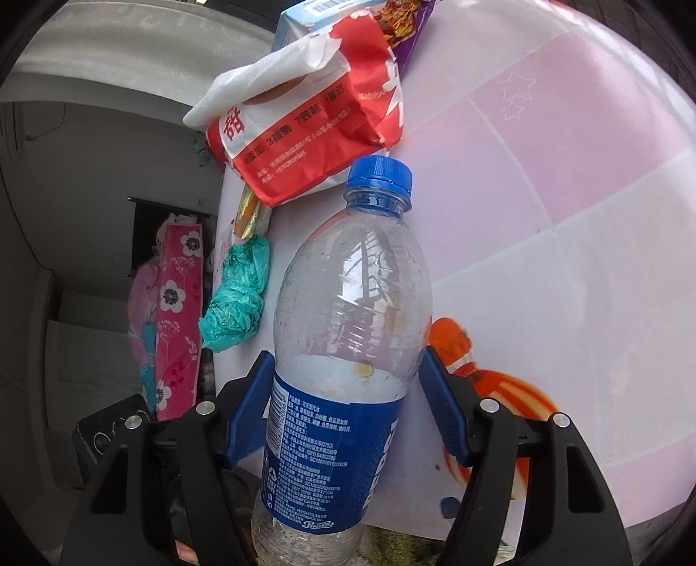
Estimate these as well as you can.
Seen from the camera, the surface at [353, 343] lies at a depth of 9.2 centimetres.
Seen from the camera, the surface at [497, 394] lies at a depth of 9.1 centimetres.
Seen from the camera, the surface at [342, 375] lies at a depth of 9.0 centimetres.
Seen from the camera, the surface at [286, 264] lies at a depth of 23.4 centimetres.
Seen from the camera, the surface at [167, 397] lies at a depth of 149.0 centimetres.
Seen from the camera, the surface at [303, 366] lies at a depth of 9.3 centimetres.
